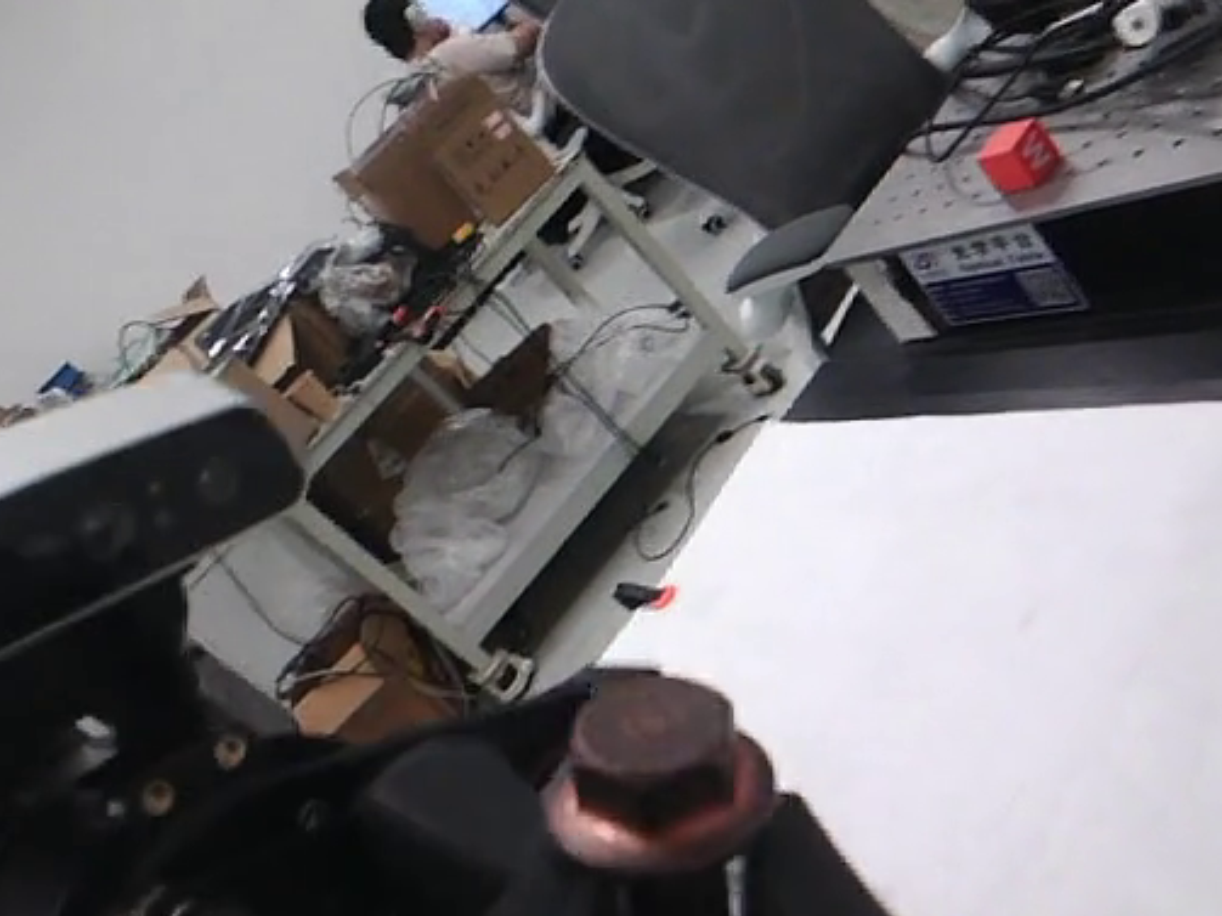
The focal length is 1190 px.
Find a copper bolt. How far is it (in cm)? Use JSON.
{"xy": [659, 790], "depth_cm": 9.8}
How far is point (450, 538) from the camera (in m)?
2.946
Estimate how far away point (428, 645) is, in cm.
291.2
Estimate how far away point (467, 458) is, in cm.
315.2
